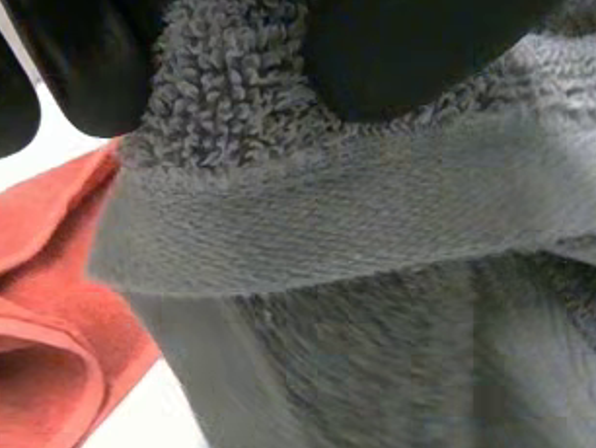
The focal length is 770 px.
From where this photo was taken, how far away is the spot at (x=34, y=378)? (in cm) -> 30.5 cm.
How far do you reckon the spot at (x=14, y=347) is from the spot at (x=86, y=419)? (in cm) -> 4.0 cm.
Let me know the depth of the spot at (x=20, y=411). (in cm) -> 29.5 cm.
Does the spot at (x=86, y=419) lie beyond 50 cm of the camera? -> No.
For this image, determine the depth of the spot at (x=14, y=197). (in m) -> 0.425 m.
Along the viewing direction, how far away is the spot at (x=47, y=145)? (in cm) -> 53.4 cm.
